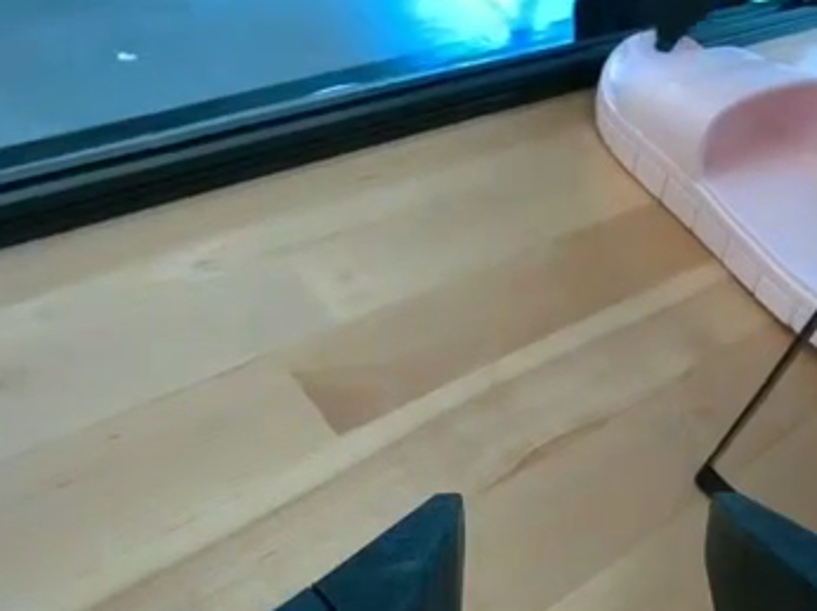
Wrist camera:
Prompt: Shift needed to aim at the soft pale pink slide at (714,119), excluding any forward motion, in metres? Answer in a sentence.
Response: Correction is 0.097 m to the right and 0.056 m up.

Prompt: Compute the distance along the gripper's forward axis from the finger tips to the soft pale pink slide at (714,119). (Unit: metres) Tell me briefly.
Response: About 0.312 m along the axis.

